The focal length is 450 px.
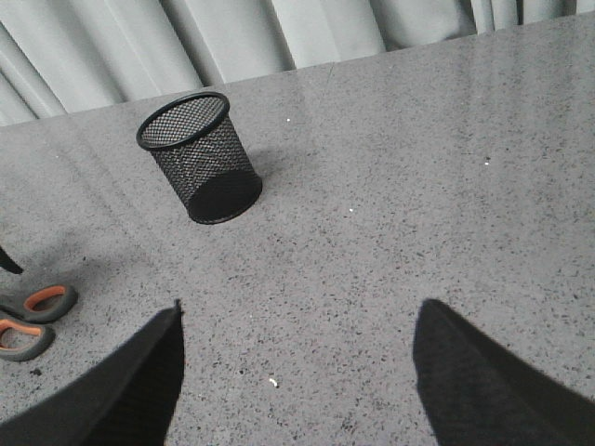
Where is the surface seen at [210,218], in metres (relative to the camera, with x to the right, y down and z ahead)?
(-0.089, 0.005, 0.445)

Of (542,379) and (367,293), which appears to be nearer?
(542,379)

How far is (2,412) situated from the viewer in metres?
0.347

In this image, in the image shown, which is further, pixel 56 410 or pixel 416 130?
pixel 416 130

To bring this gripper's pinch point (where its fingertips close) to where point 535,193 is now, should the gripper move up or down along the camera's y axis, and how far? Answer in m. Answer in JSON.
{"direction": "up", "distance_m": 0.047}

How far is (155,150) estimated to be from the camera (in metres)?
0.400

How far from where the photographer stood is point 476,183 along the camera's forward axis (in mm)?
378

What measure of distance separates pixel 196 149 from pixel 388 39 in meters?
0.375

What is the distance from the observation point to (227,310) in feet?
1.161

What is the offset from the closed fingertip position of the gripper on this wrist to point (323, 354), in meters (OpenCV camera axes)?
(0.014, 0.061, 0.183)

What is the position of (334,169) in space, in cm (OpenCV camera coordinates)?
(3.3, -4.4, 45.2)

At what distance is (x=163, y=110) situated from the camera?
44.0 centimetres

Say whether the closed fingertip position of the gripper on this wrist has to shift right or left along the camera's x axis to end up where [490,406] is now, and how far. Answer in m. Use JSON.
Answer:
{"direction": "right", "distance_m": 0.030}

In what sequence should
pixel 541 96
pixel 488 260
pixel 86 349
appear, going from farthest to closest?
pixel 541 96 > pixel 86 349 > pixel 488 260

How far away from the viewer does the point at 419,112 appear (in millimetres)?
483

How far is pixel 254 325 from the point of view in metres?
0.335

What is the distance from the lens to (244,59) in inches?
26.37

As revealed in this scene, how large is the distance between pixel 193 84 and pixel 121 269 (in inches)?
15.19

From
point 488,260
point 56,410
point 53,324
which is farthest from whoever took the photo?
point 53,324

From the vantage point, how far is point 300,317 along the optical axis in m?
0.329

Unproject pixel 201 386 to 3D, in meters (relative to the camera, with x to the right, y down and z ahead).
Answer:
(-0.068, 0.117, 0.310)

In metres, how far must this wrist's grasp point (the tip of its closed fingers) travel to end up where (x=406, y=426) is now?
0.171

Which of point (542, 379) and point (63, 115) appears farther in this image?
point (63, 115)

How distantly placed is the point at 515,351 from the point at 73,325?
345mm

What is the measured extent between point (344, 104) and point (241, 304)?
293 millimetres

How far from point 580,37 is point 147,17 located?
0.548 m

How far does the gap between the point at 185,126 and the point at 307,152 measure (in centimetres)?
12.9
